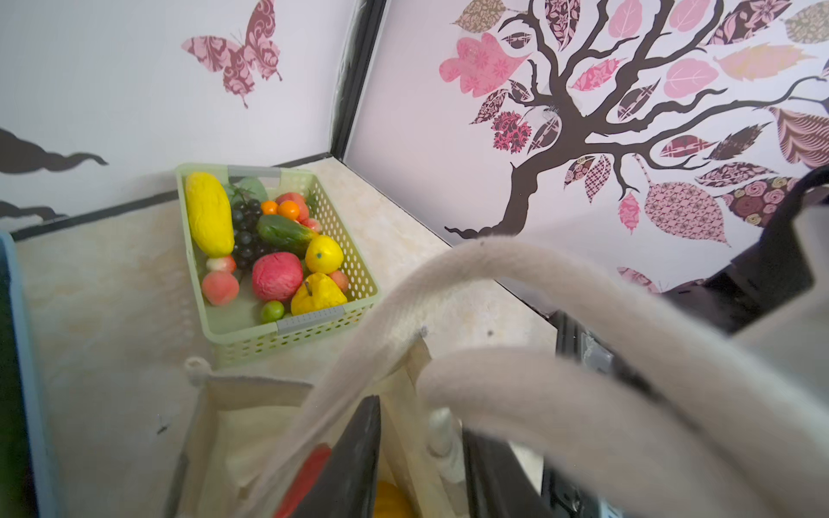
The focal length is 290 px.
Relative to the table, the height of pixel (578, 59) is 42.5 centimetres.
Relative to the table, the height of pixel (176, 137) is 6.6 centimetres.
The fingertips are 30.0 centimetres off the table.
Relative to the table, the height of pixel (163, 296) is 0.0 centimetres.
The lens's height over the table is 39.1 centimetres.
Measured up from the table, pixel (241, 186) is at 6.8 centimetres.
